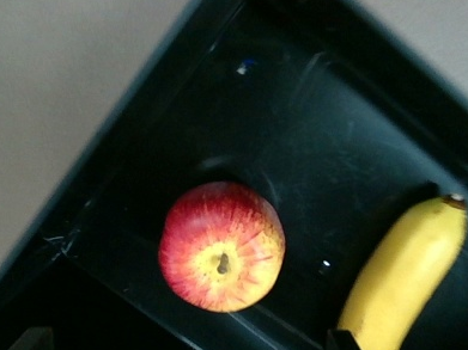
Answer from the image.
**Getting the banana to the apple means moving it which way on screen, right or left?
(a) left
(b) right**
a

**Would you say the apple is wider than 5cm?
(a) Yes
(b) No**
a

